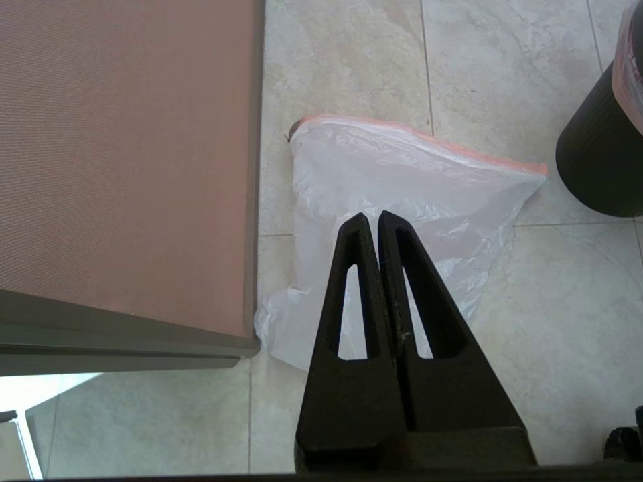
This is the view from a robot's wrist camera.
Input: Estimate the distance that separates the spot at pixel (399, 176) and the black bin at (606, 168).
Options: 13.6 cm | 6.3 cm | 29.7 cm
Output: 29.7 cm
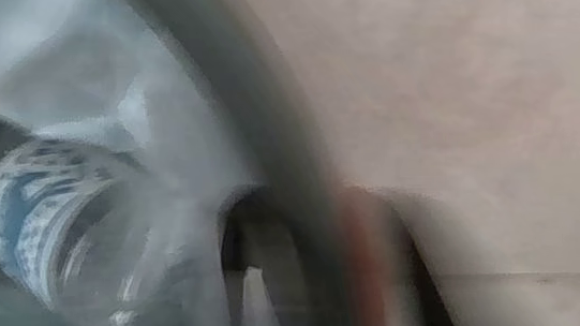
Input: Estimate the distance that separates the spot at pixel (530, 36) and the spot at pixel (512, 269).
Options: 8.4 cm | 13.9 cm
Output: 13.9 cm
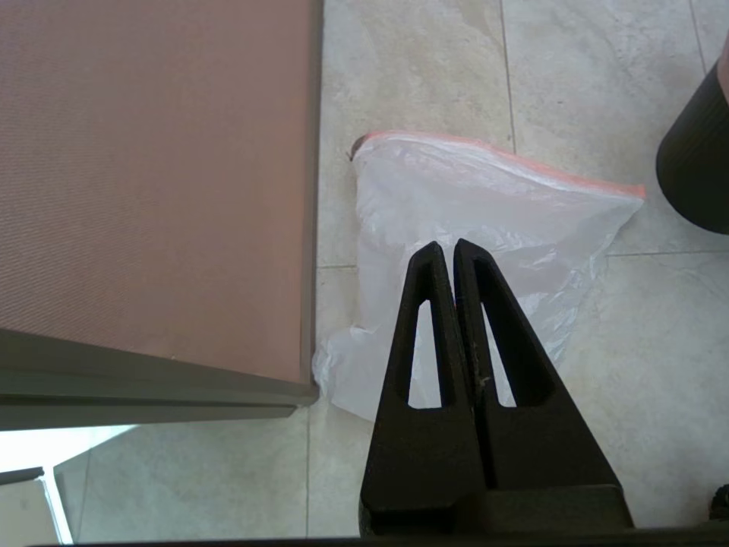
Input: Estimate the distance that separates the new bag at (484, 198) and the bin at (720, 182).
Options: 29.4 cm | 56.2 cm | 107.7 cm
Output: 29.4 cm
